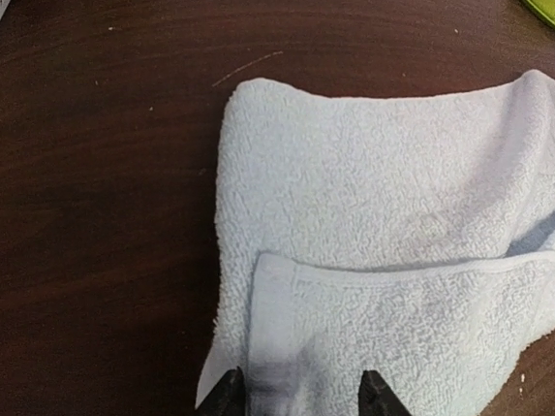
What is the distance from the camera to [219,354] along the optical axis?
0.10 meters

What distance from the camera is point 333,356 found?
106mm

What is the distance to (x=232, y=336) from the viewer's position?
4.00 inches

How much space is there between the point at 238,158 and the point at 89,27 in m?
0.17

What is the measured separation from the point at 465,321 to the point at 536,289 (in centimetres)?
5.2

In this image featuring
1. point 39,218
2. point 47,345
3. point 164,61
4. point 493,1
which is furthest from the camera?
point 493,1

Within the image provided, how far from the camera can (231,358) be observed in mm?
99

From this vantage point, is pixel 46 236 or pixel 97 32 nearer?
pixel 46 236

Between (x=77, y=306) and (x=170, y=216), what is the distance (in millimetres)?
59

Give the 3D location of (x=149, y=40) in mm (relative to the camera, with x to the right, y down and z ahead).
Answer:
(-85, -110, 185)

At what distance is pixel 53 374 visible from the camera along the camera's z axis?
0.10 metres

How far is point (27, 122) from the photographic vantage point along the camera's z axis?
14.8 cm

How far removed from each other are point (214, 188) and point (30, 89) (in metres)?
0.14

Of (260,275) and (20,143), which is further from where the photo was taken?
(20,143)

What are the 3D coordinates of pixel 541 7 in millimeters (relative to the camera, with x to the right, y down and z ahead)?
(473, -375, 378)

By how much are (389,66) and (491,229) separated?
13.6 centimetres

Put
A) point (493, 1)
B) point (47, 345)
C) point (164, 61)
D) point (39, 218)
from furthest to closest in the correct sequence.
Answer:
point (493, 1) → point (164, 61) → point (39, 218) → point (47, 345)

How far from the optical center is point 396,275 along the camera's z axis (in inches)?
4.88

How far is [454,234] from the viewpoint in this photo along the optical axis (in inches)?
5.53

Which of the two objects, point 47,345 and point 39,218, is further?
point 39,218

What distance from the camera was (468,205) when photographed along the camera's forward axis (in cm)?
15.2

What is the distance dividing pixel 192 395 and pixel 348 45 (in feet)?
0.76

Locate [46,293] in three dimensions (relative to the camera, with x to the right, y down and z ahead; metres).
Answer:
(-0.103, 0.036, 0.117)
